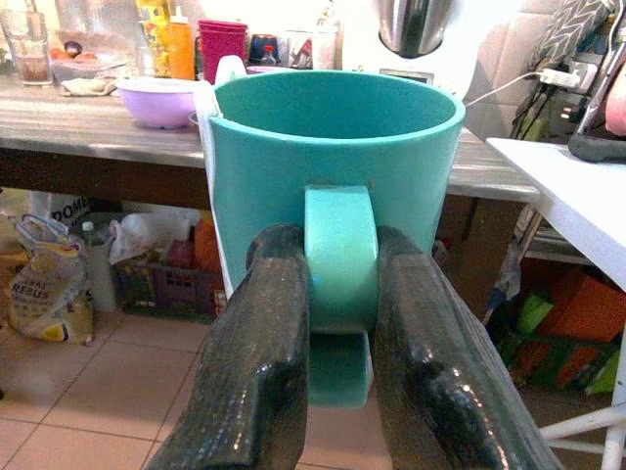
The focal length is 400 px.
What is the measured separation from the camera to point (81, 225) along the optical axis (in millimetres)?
1179

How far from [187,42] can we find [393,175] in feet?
3.027

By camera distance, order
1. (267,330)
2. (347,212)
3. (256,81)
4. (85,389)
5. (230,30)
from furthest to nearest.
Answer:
1. (85,389)
2. (230,30)
3. (256,81)
4. (347,212)
5. (267,330)

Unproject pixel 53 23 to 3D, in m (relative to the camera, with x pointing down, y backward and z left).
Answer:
(-0.552, -1.076, 0.703)

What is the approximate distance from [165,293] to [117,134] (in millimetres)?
735

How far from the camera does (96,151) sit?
1.750 feet

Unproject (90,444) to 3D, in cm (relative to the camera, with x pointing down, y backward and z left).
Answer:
(48.0, -88.6, 49.9)

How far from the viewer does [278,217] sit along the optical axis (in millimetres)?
96

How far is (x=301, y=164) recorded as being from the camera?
0.283 ft

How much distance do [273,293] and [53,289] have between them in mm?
1232

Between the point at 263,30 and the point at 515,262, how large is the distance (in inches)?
32.77

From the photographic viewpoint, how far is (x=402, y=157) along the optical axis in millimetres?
88

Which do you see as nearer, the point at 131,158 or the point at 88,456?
the point at 131,158

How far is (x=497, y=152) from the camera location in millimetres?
719

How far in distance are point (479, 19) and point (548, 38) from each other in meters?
0.172

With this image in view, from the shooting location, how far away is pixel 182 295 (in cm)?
121.4

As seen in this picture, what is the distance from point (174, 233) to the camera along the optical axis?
126.3 centimetres

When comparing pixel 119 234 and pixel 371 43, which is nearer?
pixel 371 43

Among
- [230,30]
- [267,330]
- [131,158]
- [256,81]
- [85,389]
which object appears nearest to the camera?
[267,330]

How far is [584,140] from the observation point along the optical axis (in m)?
0.676

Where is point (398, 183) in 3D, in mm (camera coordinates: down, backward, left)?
(-11, -94, -20)

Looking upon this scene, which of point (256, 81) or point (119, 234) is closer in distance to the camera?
point (256, 81)

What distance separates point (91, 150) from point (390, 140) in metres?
0.555
